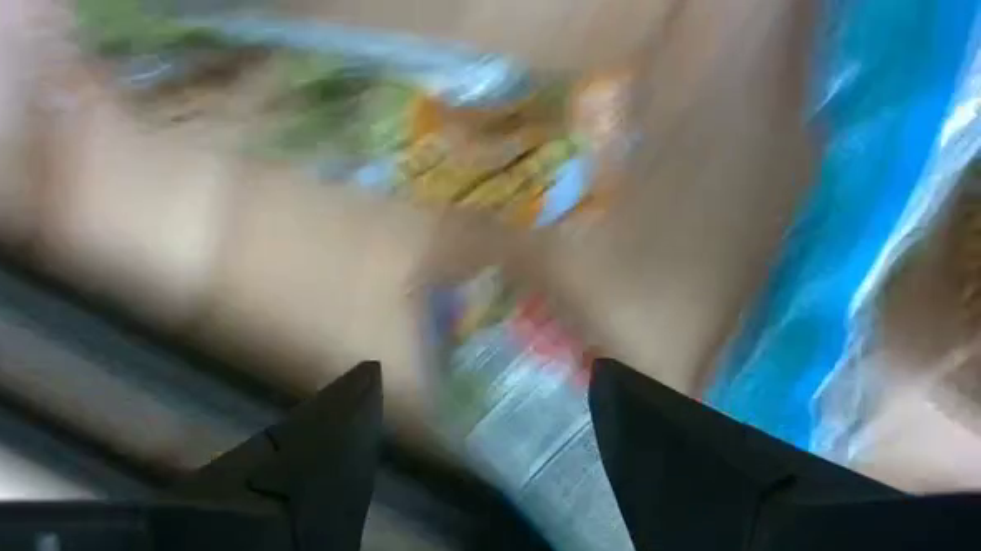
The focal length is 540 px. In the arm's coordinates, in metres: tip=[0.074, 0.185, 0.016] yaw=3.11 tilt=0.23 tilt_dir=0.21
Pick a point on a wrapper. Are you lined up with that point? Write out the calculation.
Wrapper: pixel (510, 374)
Where the gripper would land: (515, 339)
Error right in the picture ≈ -0.001 m
Error up in the picture ≈ -0.009 m
Picture right, in the arm's axes = (cos(yaw), sin(yaw)) = (cos(3.11), sin(3.11)) = (-1.000, 0.032)
Picture up, in the arm's axes = (-sin(yaw), cos(yaw)) = (-0.032, -1.000)
Move = error right × picture right + error up × picture up = -0.001 × (-1.000, 0.032) + (-0.009) × (-0.032, -1.000) = (0.001, 0.009) m
New position = tip + move = (0.074, 0.185) + (0.001, 0.009) = (0.075, 0.194) m
Length of the move = √(0.001² + 0.009²) = 0.009 m
Lined up (within 0.02 m)? 0.009 < 0.02, so yes
